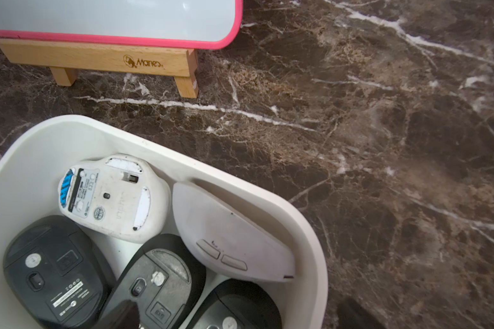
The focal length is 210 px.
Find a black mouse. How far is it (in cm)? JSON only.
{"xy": [161, 280], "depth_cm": 16.1}
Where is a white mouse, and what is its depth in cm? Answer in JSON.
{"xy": [235, 248], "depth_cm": 13.6}
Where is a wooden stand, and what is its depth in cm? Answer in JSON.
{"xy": [68, 57], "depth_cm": 20.3}
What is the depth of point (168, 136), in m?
0.232
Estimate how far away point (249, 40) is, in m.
0.256
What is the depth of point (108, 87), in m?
0.256
